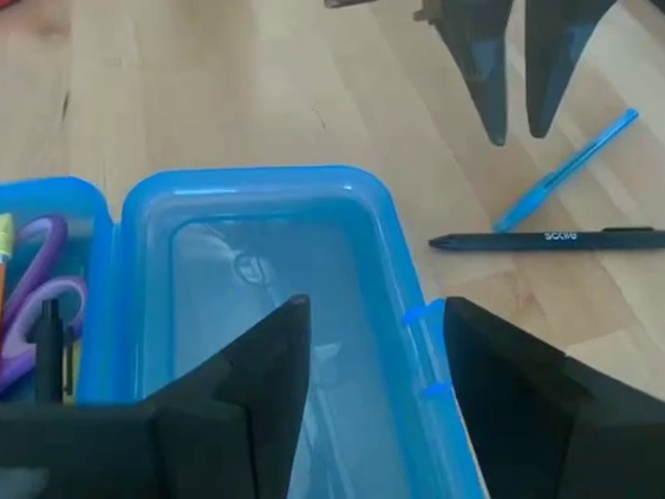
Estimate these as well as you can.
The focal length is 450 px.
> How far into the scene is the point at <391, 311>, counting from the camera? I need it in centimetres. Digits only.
23.1
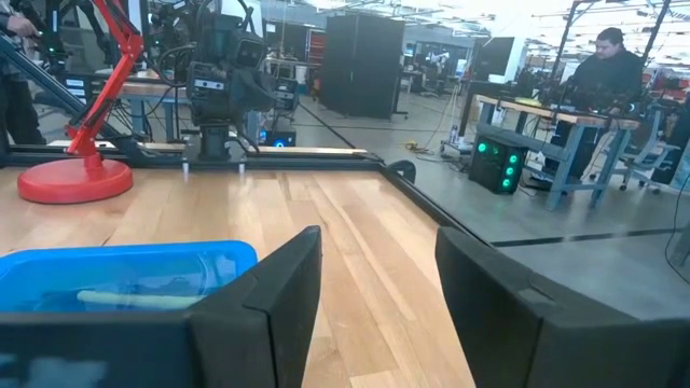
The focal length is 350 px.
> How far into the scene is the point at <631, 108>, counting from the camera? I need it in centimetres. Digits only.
278.4
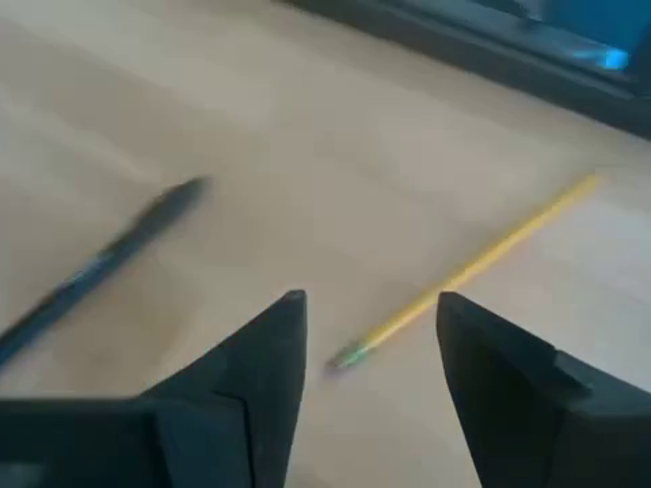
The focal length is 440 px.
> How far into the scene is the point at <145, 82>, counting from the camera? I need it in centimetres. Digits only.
28.9
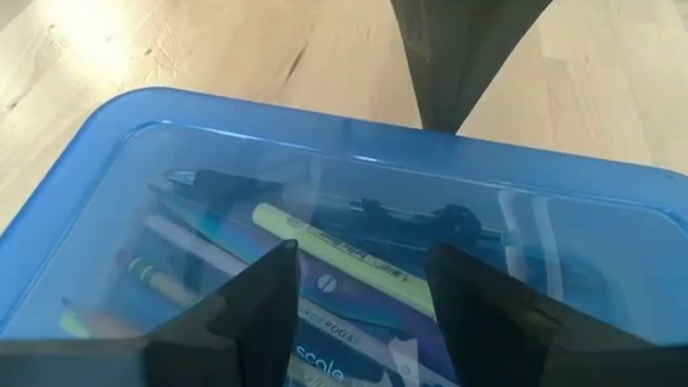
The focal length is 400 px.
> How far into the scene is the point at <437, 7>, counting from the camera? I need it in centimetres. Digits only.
12.8
